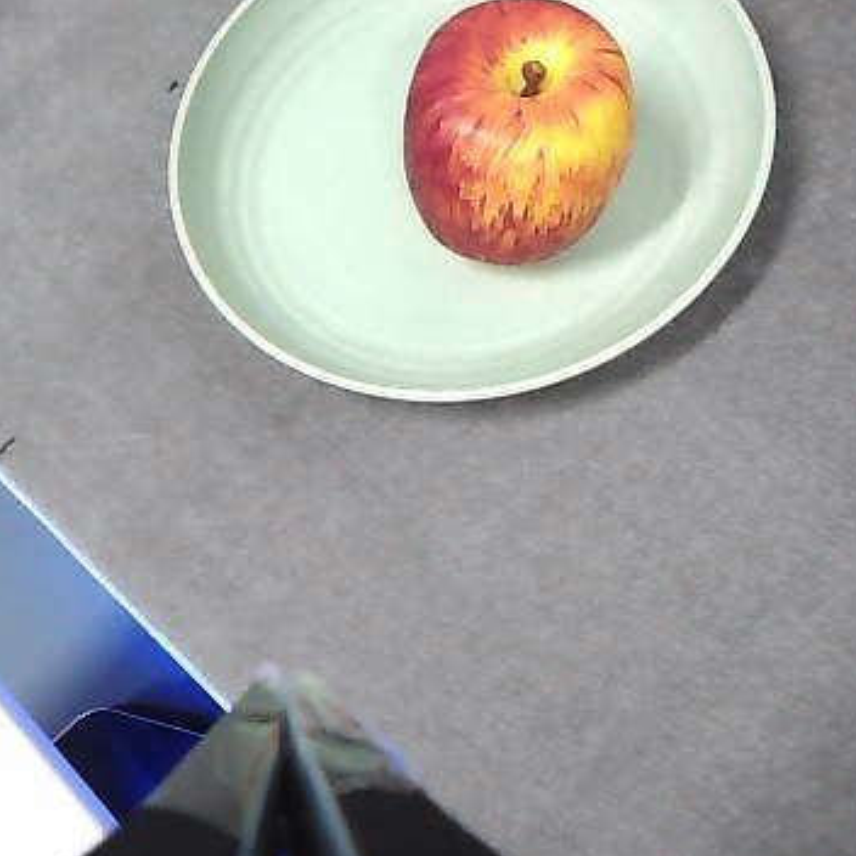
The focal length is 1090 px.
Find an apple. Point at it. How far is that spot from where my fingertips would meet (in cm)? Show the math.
Where the fingertips would meet: pixel (286, 706), depth: about 13.4 cm
Apple: pixel (516, 127), depth: about 32.0 cm
Forward = object depth - fingertip depth = 32.0 - 13.4 = 18.6 cm
Right of the fingertips: about 6.7 cm
Down from the fingertips: about -13.3 cm
Straight-line distance = sqrt(forward^2 + right^2 + down^2) = sqrt(18.6^2 + 6.7^2 + (-13.3)^2) = 23.8 cm
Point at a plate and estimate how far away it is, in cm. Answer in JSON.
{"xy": [293, 186], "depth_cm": 40.3}
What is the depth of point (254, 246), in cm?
39.6
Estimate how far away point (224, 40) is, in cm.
39.5
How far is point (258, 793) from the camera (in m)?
0.103
